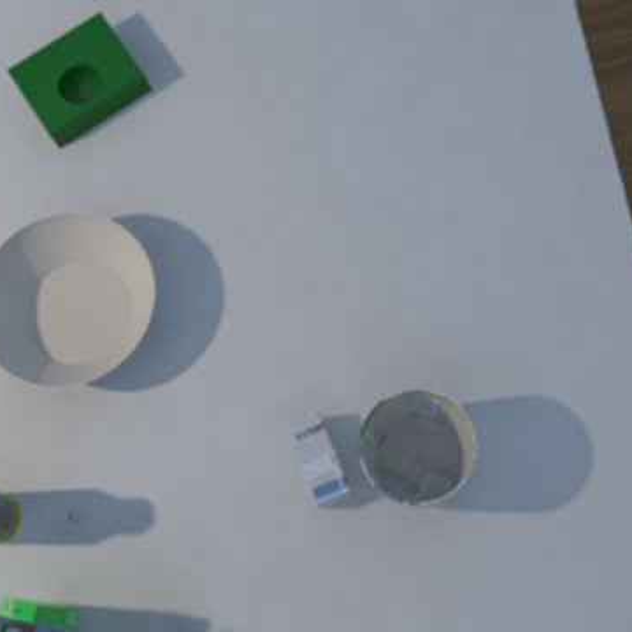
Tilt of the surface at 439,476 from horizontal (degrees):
0
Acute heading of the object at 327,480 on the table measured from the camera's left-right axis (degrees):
68
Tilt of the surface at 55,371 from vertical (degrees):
41
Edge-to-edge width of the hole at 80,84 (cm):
4.7
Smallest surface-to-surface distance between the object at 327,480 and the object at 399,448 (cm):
2.1
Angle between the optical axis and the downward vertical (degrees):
18
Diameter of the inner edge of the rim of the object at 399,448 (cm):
9.8
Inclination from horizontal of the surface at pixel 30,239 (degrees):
58
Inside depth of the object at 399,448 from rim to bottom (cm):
7.2
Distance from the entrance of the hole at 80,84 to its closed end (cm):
1.7
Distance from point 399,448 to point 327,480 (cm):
7.7
